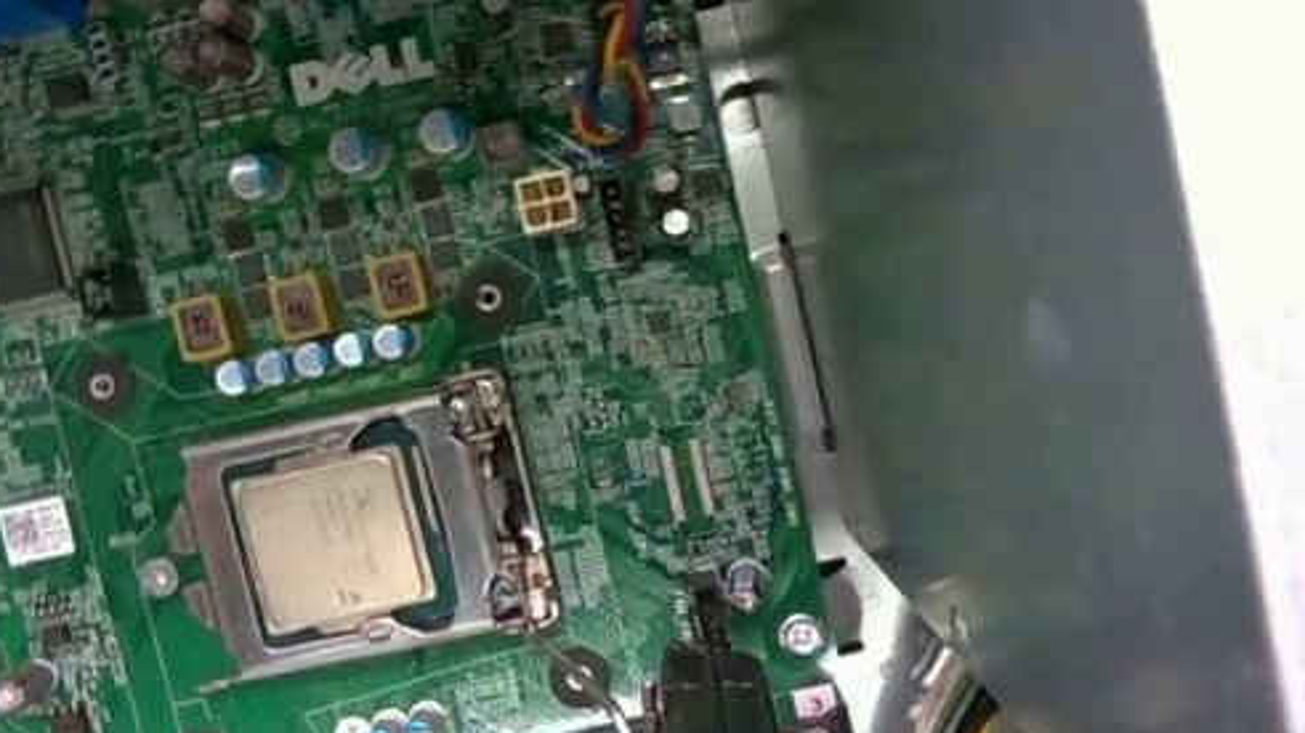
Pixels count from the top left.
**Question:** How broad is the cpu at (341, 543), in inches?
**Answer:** 1.3 in

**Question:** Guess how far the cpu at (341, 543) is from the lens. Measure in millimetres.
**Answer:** 197 mm

